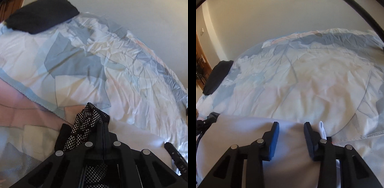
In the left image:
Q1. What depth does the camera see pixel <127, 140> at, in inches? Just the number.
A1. 5.5

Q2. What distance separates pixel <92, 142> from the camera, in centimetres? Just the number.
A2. 8.0

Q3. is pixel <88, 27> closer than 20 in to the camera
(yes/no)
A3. yes

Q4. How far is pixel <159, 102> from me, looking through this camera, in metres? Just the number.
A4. 0.266

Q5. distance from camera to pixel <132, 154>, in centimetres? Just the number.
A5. 5.7

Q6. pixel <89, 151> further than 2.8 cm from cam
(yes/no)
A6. yes

